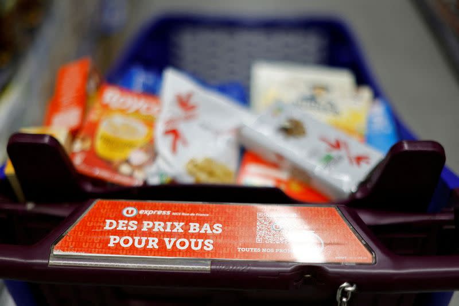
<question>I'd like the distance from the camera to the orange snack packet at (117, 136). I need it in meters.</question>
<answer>Roughly 0.864 m.</answer>
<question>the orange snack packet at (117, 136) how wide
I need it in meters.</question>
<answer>I'd estimate 0.116 m.</answer>
